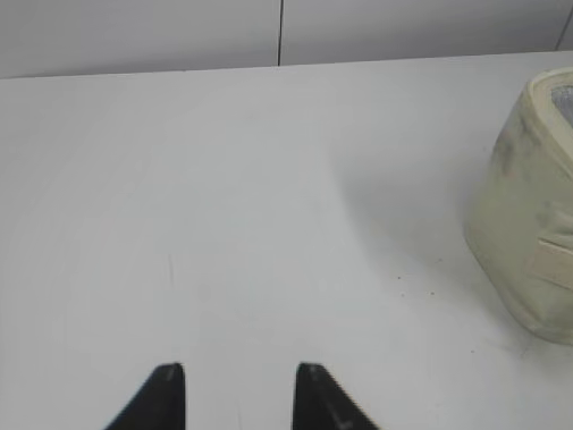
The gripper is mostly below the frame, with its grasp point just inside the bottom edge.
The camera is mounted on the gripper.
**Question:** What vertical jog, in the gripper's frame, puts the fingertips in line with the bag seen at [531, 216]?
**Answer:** down 0.035 m

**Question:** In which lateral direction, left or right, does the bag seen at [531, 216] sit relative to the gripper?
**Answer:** right

